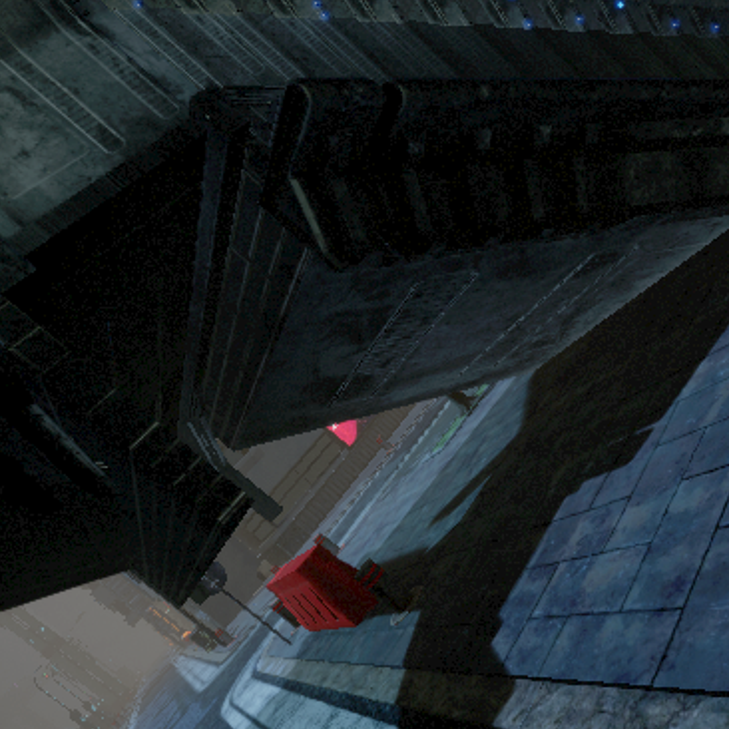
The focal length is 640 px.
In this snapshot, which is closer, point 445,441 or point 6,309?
point 6,309

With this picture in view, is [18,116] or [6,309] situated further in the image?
[18,116]

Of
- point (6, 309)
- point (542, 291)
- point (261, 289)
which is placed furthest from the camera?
point (542, 291)

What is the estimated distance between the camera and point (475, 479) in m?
7.20

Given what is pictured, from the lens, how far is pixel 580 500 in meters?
4.11

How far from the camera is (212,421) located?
7.05 metres

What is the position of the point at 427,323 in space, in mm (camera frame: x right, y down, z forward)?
(568, -319, 5495)

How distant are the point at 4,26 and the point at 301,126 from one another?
4.50 feet

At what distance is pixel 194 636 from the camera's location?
21.4 meters

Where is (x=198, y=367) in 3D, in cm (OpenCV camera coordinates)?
(-141, 7, 576)

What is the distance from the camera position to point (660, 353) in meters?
4.93

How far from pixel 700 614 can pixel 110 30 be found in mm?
3779

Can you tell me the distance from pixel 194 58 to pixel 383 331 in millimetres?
2435

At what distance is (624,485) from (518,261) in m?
1.94

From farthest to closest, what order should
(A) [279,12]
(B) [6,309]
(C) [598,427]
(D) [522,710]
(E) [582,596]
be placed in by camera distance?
1. (C) [598,427]
2. (A) [279,12]
3. (E) [582,596]
4. (D) [522,710]
5. (B) [6,309]

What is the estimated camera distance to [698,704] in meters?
2.01

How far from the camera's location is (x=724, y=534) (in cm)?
253

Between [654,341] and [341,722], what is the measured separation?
420cm

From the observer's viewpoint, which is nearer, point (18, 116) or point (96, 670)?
point (18, 116)

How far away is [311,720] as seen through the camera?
5.91 metres

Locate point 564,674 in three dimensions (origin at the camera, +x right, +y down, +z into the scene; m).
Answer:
(0.94, 1.46, 2.78)

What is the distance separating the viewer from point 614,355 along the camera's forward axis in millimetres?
6021

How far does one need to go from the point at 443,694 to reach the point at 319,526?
17.8 metres
